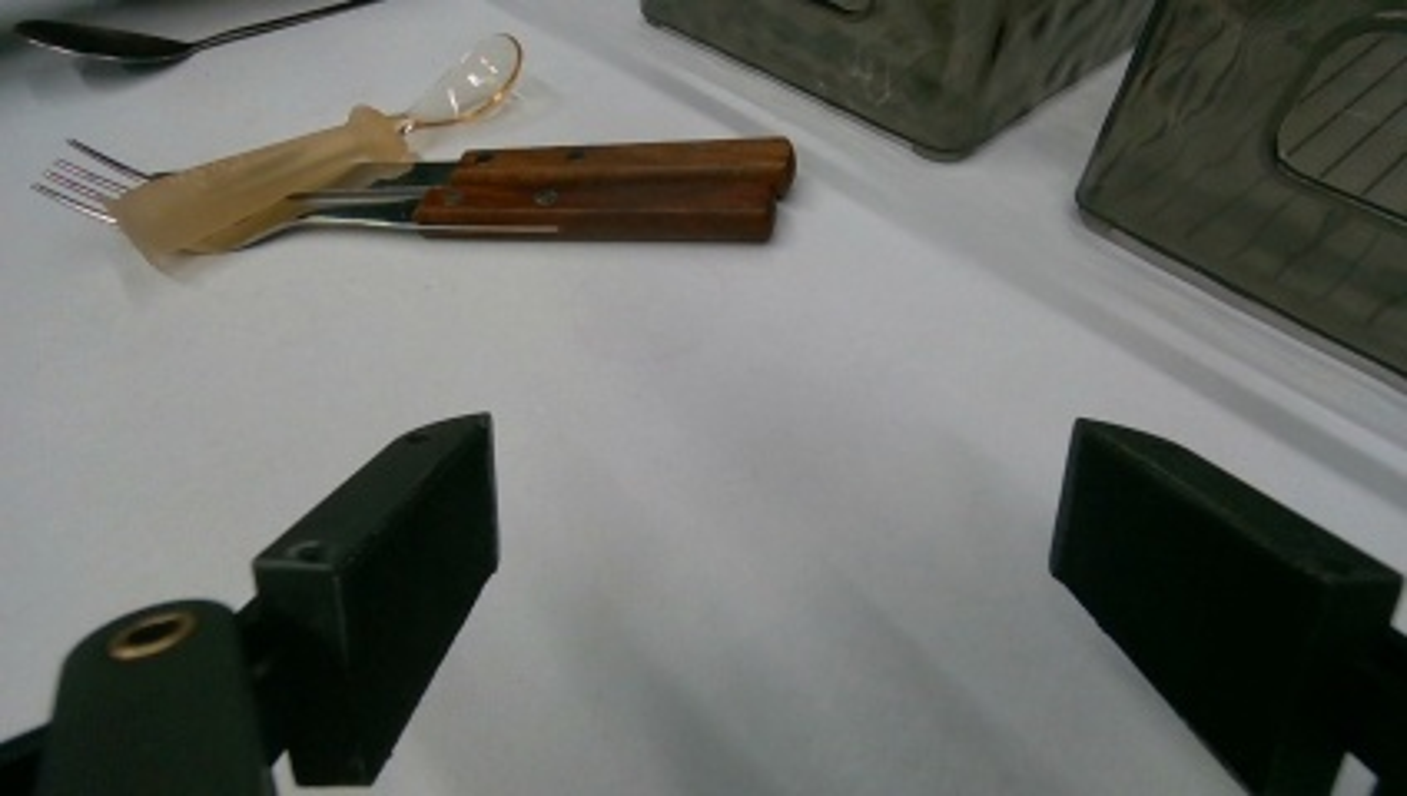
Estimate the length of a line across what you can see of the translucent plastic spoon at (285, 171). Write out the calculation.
Physical size ≈ 13.2 cm
Edge pixels: (131, 237), (519, 72)
Apparent size = √((519 − 131)² + (237 − 72)²) = 422 px
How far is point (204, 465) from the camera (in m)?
0.16
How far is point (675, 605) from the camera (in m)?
0.13
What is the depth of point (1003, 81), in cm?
19.7
